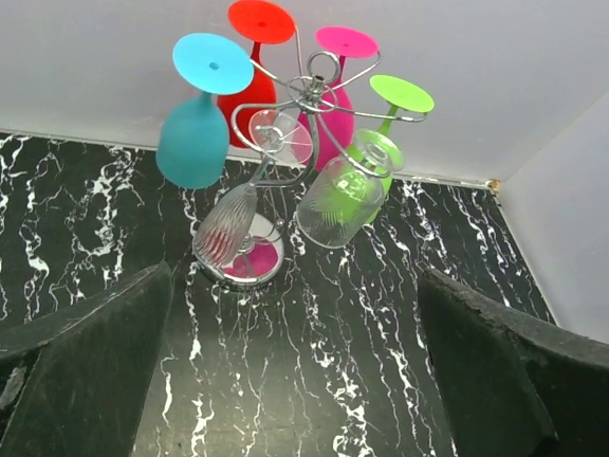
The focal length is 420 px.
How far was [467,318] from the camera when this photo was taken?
0.106 meters

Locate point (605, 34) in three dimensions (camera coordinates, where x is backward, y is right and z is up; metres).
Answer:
(-0.719, 0.525, 0.339)

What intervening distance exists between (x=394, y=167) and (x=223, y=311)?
34.5 centimetres

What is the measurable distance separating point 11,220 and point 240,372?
1.258 ft

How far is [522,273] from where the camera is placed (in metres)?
0.889

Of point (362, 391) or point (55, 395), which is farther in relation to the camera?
point (362, 391)

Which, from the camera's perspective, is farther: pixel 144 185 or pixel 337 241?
pixel 144 185

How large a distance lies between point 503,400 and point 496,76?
814 millimetres

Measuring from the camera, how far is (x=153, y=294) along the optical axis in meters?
0.132

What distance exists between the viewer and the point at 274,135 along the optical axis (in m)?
0.363

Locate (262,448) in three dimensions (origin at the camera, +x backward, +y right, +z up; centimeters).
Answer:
(-52.3, -5.3, -27.7)

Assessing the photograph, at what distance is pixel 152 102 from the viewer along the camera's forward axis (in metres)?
0.678

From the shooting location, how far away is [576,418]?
0.065m

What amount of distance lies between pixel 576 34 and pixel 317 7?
1.525 feet

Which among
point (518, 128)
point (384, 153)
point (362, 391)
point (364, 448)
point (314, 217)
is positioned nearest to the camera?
point (384, 153)

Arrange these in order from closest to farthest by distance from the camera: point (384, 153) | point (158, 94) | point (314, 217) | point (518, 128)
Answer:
1. point (384, 153)
2. point (314, 217)
3. point (158, 94)
4. point (518, 128)

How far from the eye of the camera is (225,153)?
47.2cm

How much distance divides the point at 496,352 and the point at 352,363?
0.569m

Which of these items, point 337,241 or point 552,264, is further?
point 552,264

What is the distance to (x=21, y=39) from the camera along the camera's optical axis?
21.75 inches

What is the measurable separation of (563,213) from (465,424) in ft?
3.117

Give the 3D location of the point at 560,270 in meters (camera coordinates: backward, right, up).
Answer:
(-0.895, 0.552, -0.090)

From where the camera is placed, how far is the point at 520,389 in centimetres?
8.1
